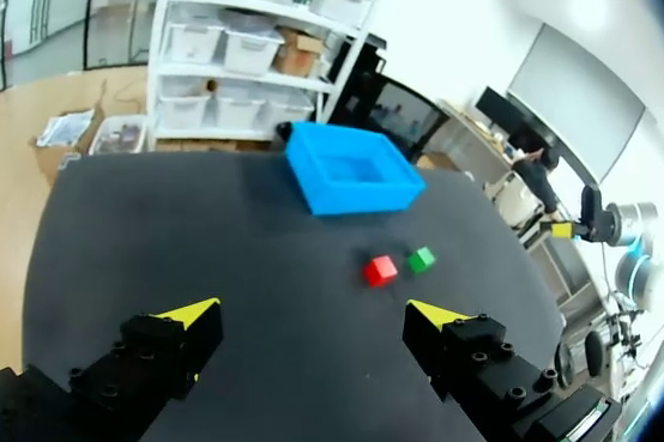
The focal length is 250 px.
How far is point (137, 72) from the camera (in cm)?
191.4
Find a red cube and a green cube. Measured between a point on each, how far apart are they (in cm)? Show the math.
Red cube: at (380, 270), depth ≈ 32.7 cm
Green cube: at (423, 259), depth ≈ 37.3 cm
Gap in the image plane ≈ 8.6 cm
Depth gap = 37.3 − 32.7 = 4.6 cm
Distance = √(gap in the image plane² + depth gap²) = √(8.6² + 4.6²) = 9.8 cm
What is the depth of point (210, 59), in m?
1.097
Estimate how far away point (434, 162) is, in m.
2.730
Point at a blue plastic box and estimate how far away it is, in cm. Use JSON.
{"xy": [348, 169], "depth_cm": 51.7}
